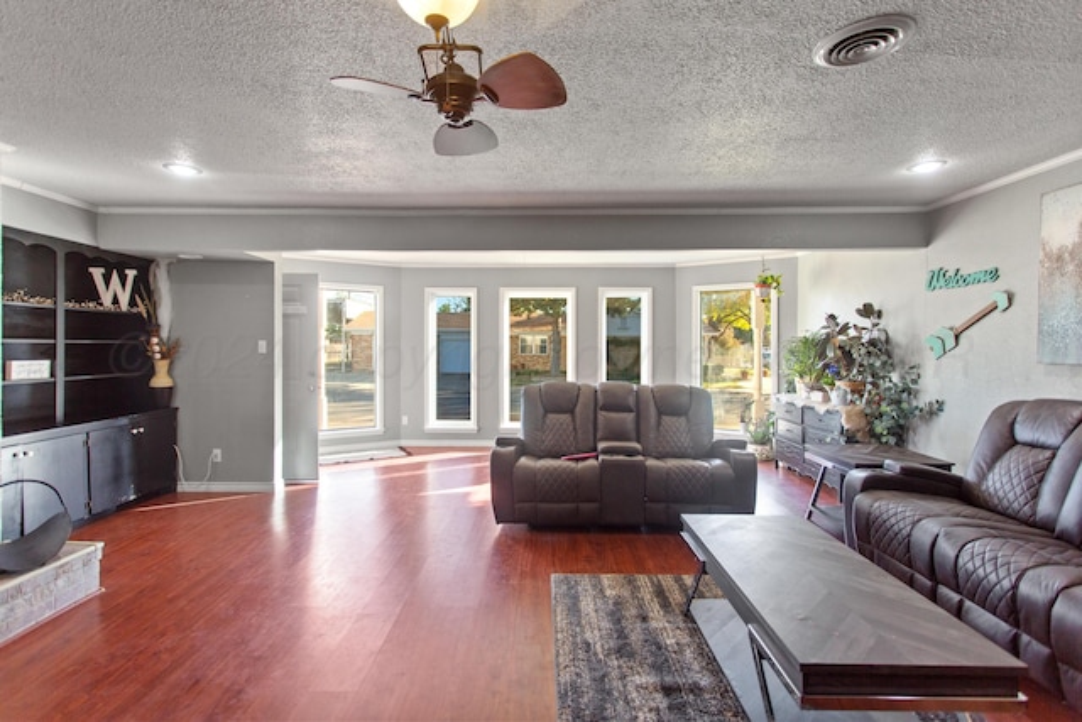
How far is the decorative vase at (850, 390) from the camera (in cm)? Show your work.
Endpoints: (834, 389), (865, 389)
True size ≈ 28.7 cm
Size in pixels = 865 − 834 = 31 px
Focal length ≈ 550 px
Distance = focal length × true size ÷ size in pixels = 550 × 28.7 ÷ 31 = 509.2 cm
